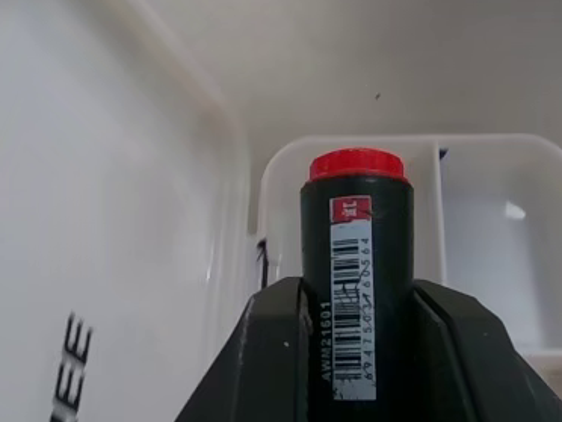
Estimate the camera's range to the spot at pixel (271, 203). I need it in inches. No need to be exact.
7 in
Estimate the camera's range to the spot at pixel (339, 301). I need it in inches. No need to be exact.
3 in
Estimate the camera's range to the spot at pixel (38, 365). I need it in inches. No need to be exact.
4 in
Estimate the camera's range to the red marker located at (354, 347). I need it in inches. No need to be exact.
3 in
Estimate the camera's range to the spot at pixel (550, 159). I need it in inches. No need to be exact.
7 in
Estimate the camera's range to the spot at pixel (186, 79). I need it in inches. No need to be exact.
8 in
